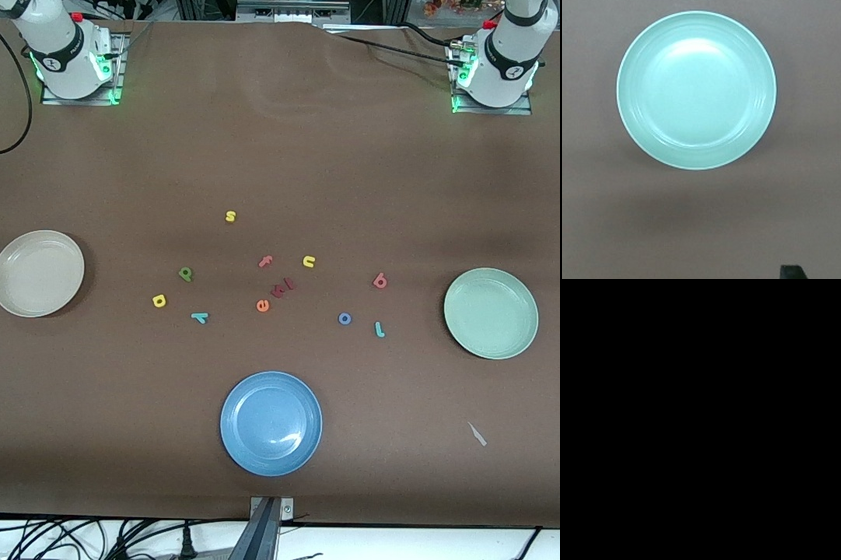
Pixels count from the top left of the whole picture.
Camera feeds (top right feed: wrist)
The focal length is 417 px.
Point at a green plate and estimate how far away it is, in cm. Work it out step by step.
Position in the image: (696, 90)
Edge pixels: (616, 90), (776, 90)
Apparent size = 776 - 616 = 160 px
Physical size ≈ 19.8 cm
Distance = focal length · physical size / apparent size = 417 · 19.8 / 160 = 51.6 cm
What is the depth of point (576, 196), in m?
0.56
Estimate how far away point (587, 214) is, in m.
0.57
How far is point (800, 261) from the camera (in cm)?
57.5
